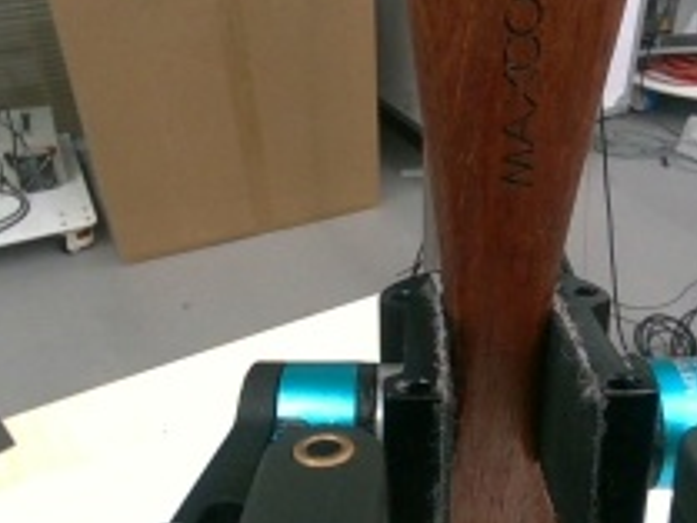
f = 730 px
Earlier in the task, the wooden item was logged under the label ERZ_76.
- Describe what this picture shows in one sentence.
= A black gripper with blue parts holds a brown wooden object with lettering on it, above a pale surface, with a cardboard box and cables in the background.
- The brown wooden utensil at x=501, y=81 and the spot at pixel x=301, y=488: distance? (in cm) Leave out the unit.
= 4.2
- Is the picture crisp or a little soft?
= A little soft
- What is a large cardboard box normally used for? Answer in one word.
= Storage
- How far from the camera would you say the brown wooden utensil at x=501, y=81 is? (in cm) Leave out the unit.
= 7.1
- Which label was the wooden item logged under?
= ERZ_76
